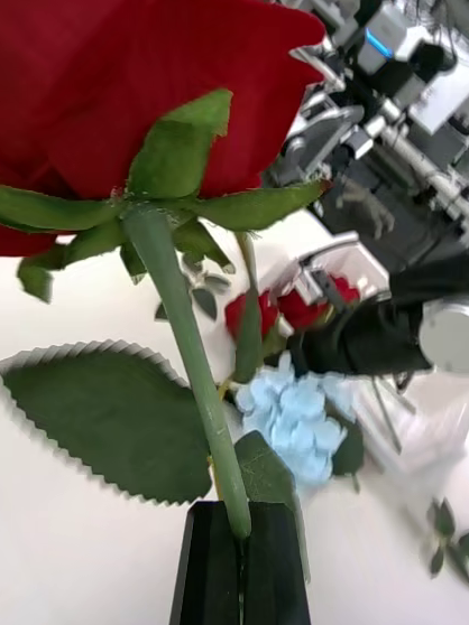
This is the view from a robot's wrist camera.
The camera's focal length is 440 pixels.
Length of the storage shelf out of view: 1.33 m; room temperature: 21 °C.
Operator: camera to the spot at x=417, y=281 distance pls
Report lengths in millimeters.
Robot: About 430 millimetres.
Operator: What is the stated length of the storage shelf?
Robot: 1.33 m
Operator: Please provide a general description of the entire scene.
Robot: An artificial-looking red rose is seen close up from below, with its green stem and leaves above a white surface. Behind it are a light blue flower cluster, more red flowers and a black mechanical arm. Blurred metal and black equipment fills the upper right of the background.
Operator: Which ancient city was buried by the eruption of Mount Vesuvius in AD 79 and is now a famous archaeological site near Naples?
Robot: Pompeii
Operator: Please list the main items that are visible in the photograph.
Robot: Red flowers, light blue flowers, green leaves, black gripper jaws, robotic equipment, white surface
Operator: Please verify whether the lens is less than 300 millimetres from the spot at x=116, y=273.
Robot: nope
Operator: From the camera's point of view, is the lit blue panel at x=379, y=44 or the spot at x=104, y=594 farther away?
Robot: My answer is the lit blue panel at x=379, y=44.
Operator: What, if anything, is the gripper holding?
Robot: The gripper is holding the green stem of a red rose.
